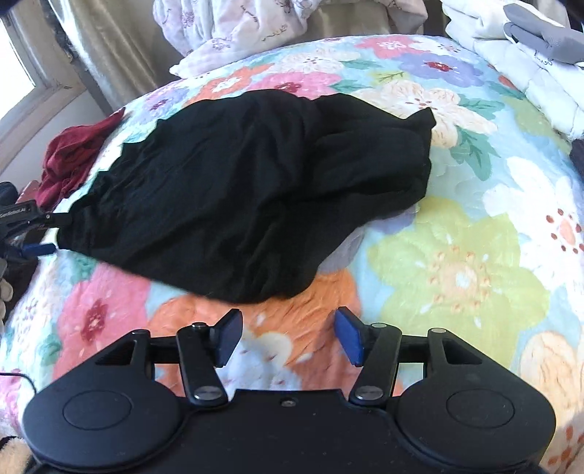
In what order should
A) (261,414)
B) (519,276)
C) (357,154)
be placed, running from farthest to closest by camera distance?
(357,154), (519,276), (261,414)

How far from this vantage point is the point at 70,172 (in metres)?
0.435

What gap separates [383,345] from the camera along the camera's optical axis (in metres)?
0.080

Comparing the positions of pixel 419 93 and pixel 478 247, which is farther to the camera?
pixel 419 93

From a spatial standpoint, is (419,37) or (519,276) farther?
(419,37)

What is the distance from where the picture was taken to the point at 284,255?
0.178 m

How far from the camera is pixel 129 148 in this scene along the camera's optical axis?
351 millimetres

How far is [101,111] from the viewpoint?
3.141 feet

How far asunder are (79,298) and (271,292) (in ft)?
0.725

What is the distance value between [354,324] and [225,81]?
1.782 feet

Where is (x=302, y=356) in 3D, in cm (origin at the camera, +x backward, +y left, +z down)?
(-14.6, -0.8, 5.7)

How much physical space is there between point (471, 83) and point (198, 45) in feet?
2.690

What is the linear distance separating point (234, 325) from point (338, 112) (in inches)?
8.50

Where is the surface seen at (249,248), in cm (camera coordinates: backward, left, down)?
(-18.9, 2.6, -0.4)

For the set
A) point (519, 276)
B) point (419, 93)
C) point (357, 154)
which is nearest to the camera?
point (519, 276)

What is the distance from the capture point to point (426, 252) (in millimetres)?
159

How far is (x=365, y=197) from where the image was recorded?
0.181 meters

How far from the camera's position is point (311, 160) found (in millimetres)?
209

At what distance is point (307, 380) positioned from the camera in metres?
0.137

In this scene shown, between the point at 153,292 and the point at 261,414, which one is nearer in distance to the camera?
the point at 261,414

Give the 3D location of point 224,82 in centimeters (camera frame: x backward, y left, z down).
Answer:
(-45.9, 12.7, -34.7)

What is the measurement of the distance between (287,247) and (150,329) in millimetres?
119

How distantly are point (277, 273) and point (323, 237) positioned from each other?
3.9 centimetres
